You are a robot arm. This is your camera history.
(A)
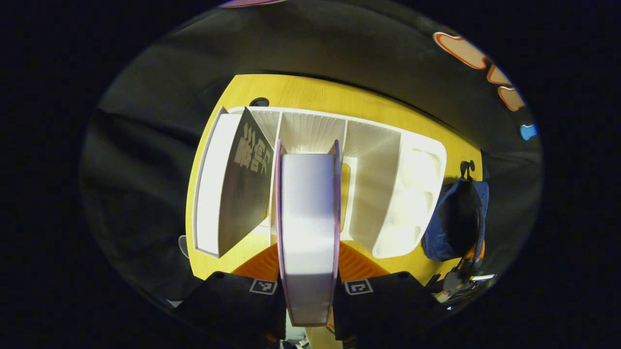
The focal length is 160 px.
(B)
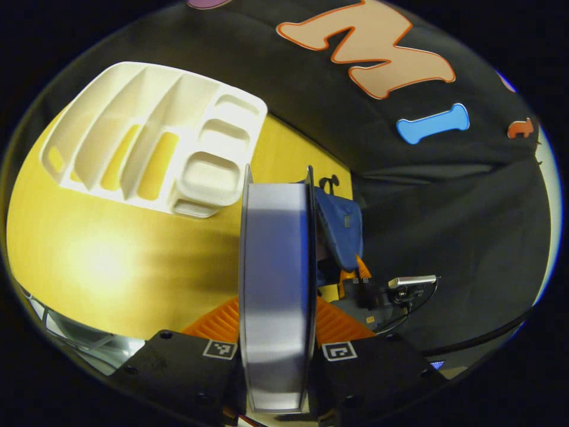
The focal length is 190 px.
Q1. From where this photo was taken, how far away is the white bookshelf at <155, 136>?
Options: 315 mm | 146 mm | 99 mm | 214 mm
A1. 315 mm

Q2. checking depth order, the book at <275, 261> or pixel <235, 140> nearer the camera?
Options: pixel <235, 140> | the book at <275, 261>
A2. the book at <275, 261>

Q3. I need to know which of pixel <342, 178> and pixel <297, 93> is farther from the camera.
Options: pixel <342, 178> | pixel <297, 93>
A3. pixel <342, 178>

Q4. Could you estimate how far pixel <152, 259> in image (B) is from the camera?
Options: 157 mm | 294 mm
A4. 294 mm

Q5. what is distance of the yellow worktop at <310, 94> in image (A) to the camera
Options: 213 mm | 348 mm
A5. 348 mm

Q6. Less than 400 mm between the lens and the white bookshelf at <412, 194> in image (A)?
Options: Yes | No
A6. Yes

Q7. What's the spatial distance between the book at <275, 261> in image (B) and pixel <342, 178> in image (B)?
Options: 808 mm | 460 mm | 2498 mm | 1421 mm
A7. 808 mm

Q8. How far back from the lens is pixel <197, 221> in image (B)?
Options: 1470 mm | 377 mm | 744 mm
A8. 377 mm

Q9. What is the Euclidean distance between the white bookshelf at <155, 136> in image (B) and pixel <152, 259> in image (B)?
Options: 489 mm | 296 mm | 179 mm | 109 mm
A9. 296 mm

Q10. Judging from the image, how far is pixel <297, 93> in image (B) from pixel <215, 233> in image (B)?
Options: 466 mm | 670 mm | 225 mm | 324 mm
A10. 466 mm

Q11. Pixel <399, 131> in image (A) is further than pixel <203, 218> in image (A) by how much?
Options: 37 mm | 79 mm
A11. 79 mm

